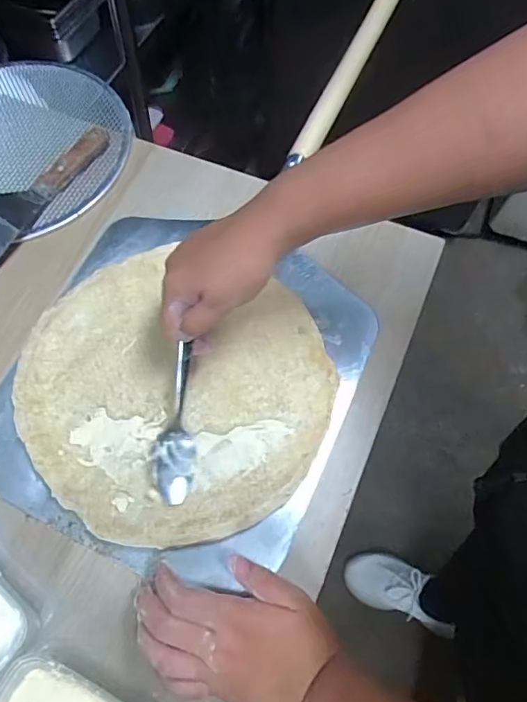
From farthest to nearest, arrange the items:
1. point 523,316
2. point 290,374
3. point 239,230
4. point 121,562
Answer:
point 523,316
point 290,374
point 121,562
point 239,230

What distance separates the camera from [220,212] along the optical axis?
59.1 centimetres

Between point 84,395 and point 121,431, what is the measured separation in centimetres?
5.0

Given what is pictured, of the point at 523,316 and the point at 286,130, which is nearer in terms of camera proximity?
the point at 523,316

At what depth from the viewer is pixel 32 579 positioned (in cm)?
38.4

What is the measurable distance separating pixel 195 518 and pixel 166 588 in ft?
0.222

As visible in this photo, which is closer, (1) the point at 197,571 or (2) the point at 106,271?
(1) the point at 197,571

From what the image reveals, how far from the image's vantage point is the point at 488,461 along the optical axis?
4.094 feet

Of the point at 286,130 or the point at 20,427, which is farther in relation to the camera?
the point at 286,130

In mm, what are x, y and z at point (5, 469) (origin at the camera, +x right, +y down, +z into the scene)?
(-228, 105, 425)

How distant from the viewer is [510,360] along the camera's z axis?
4.296 feet

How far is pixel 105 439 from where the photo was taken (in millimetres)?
431

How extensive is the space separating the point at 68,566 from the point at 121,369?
0.173 m

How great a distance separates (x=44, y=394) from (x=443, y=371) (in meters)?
1.072

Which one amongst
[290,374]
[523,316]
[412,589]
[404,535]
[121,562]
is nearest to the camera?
[121,562]

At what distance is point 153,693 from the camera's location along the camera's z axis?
36.2 cm

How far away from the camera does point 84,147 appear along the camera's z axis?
56.1 centimetres

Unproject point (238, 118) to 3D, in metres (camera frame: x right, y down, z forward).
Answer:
(-0.073, -0.632, 1.394)

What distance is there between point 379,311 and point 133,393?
25.3cm

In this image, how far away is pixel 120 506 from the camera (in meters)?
0.410

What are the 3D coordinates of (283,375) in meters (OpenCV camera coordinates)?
(0.017, 0.023, 0.464)

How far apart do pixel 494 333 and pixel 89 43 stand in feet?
3.645

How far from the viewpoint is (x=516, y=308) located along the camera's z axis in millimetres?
1358
